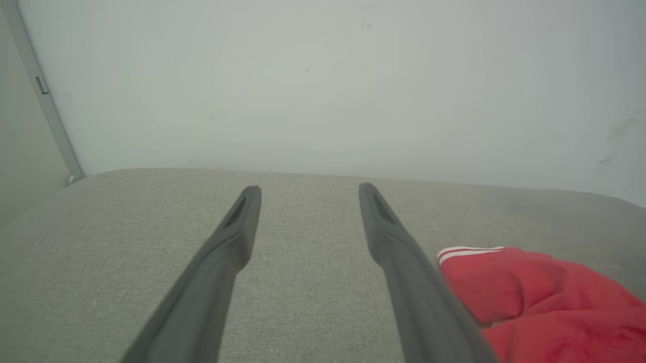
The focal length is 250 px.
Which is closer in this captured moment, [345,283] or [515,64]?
[345,283]

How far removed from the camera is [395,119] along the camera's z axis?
1.858 feet

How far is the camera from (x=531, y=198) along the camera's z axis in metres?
0.433

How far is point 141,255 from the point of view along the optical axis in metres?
0.251

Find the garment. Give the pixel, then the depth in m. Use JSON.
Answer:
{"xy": [545, 302], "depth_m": 0.166}

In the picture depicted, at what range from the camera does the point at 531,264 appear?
0.189 metres

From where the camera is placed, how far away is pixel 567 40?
1.646 feet

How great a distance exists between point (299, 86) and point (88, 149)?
1.753ft

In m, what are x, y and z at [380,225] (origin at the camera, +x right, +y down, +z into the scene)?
(0.020, 0.017, 0.082)

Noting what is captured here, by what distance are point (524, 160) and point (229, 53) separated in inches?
29.92

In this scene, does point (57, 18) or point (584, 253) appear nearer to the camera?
point (584, 253)

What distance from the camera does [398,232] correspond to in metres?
0.078

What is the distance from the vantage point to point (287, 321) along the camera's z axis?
0.205m

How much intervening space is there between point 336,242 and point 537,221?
31.7 centimetres

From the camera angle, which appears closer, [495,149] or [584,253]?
[584,253]

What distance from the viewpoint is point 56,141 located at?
0.535 metres

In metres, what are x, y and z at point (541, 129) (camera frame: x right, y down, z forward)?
(0.548, -0.112, 0.596)

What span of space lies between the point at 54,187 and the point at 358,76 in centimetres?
72.9
